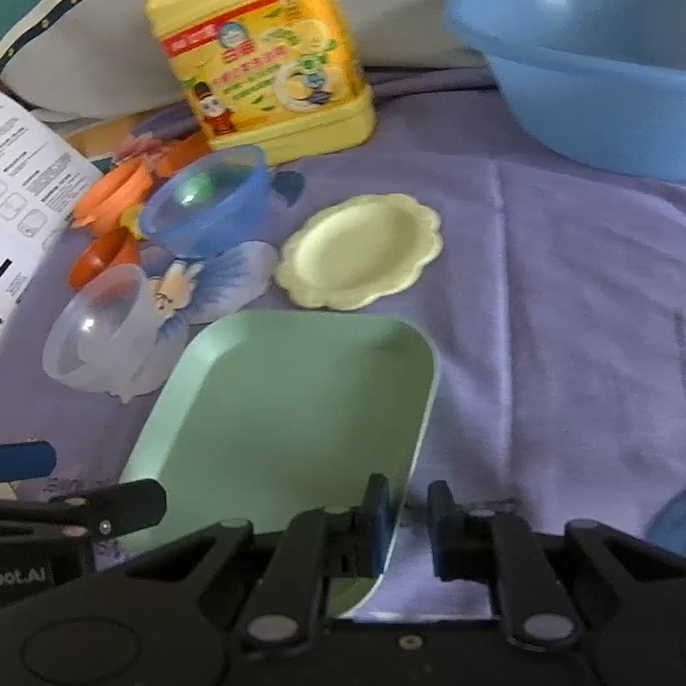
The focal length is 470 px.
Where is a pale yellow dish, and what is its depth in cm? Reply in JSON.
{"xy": [365, 249], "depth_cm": 26.7}
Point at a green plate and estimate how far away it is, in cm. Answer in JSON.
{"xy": [277, 414], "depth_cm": 19.2}
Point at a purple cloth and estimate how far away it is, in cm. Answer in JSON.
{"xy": [599, 317], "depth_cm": 20.5}
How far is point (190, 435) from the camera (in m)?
0.196
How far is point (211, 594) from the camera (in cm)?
6.4
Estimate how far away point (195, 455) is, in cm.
19.0
